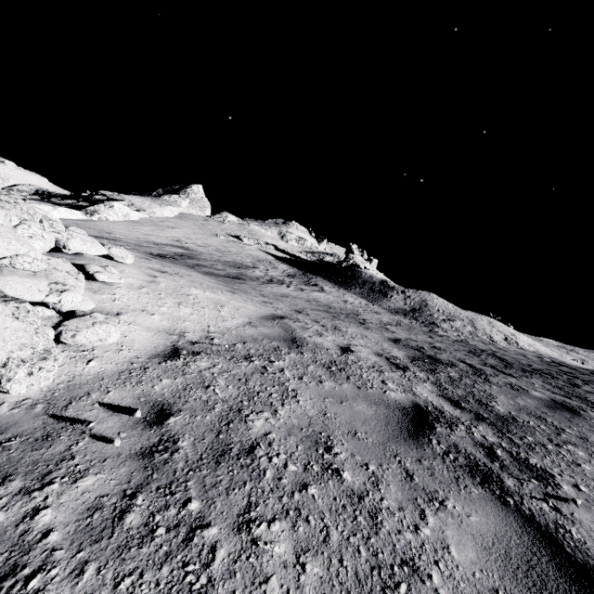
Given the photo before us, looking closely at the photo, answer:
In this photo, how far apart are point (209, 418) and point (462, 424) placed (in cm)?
310

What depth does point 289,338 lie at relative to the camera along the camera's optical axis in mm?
5531

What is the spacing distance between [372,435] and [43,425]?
8.83ft

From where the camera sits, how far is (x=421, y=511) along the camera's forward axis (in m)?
2.08

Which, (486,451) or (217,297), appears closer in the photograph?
(486,451)

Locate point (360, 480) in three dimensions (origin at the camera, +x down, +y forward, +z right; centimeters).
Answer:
(139, 226, 48)

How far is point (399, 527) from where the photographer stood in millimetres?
1912

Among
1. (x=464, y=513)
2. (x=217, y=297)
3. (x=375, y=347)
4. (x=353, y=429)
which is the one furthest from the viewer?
(x=375, y=347)

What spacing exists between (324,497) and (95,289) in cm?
422

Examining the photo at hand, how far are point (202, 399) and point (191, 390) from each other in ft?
0.66

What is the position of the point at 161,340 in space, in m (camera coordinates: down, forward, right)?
(0.57, 3.93, -1.80)

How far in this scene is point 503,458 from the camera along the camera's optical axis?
3.09 m

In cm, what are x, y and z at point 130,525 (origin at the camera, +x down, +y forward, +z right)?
(119, 155, -87)

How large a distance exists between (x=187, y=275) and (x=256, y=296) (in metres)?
2.35

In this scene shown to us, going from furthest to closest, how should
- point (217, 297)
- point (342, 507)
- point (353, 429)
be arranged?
point (217, 297), point (353, 429), point (342, 507)

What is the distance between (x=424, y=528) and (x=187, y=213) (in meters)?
50.3

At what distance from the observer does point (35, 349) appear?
2.33 m

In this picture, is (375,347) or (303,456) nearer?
(303,456)

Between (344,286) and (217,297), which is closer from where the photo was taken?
(217,297)

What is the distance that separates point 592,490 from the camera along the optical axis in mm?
2844

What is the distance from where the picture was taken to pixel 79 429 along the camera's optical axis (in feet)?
6.98

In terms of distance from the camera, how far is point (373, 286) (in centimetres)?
2888

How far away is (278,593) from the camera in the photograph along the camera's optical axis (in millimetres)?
1394
